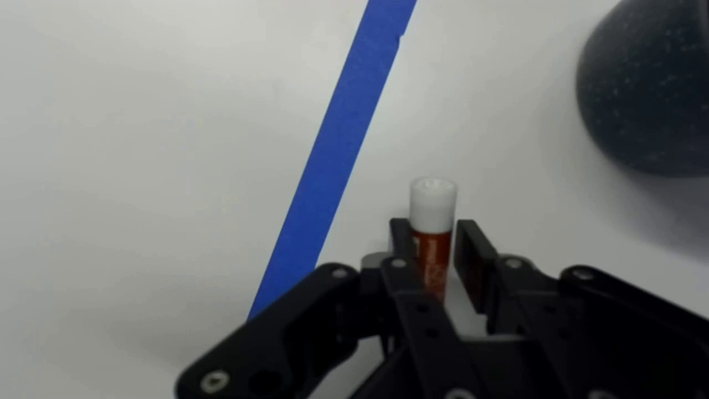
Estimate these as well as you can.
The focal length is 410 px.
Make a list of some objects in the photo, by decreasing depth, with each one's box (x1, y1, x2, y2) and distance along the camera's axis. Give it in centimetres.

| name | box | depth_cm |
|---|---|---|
| blue tape strip | [249, 0, 416, 318] | 21.1 |
| dark speckled cup | [577, 0, 709, 177] | 15.2 |

